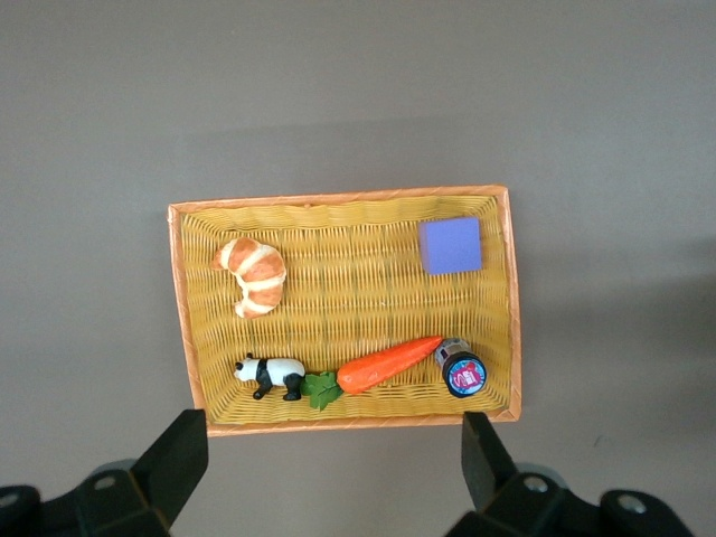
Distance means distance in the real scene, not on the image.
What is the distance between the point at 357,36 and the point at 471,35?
5.62 inches

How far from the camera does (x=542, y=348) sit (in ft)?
1.901

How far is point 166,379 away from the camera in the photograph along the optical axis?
584 millimetres

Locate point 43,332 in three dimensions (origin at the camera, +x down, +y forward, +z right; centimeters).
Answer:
(8.0, 57.7, -42.8)

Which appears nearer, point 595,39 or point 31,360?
point 595,39

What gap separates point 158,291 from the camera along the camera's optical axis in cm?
57.1

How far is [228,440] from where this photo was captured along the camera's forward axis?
0.592 meters

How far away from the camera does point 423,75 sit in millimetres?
543

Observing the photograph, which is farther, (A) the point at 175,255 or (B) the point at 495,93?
(B) the point at 495,93

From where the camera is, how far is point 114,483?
10.4cm

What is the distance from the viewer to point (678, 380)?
1.917 ft

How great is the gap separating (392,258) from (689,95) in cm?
43.0

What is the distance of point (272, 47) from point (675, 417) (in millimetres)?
727

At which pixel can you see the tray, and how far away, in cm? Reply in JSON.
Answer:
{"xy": [185, 324], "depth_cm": 50.9}

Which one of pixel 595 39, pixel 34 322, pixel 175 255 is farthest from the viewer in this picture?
pixel 34 322

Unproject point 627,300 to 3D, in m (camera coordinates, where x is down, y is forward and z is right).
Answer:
(0.036, 0.573, 0.353)

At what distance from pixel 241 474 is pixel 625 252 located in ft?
1.969

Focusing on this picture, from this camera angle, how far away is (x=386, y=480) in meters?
0.598
